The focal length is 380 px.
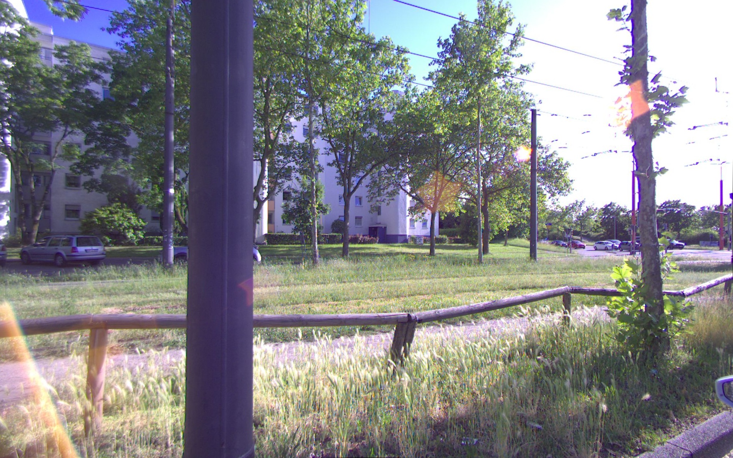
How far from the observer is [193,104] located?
179cm

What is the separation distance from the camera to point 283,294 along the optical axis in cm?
813

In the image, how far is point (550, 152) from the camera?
3204 cm

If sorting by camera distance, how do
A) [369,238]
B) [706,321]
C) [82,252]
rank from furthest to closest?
[369,238] > [82,252] > [706,321]

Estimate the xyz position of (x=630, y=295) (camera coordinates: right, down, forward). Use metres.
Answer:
(3.03, 0.70, 4.35)

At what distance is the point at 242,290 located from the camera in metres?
8.11

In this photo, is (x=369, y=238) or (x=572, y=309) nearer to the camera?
(x=572, y=309)

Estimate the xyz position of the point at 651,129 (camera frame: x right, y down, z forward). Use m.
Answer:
(3.31, -1.16, 4.41)

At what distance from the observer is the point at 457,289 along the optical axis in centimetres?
927

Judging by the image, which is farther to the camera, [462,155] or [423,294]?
[462,155]

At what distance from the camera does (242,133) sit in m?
2.11

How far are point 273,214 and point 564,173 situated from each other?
31670mm

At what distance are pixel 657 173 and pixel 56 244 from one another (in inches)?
876

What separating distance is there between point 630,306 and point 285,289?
647 centimetres

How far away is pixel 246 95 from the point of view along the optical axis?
6.48ft

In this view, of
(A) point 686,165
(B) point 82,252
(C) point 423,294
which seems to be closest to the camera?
(C) point 423,294

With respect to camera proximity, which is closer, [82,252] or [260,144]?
[82,252]

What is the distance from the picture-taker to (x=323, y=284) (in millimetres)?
10159

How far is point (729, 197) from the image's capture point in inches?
932

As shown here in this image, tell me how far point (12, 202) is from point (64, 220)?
3.88 m

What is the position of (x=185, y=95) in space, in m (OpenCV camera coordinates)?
(-0.89, -0.63, 1.81)

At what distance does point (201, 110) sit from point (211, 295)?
21.5 feet

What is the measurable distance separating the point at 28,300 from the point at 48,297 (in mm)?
515
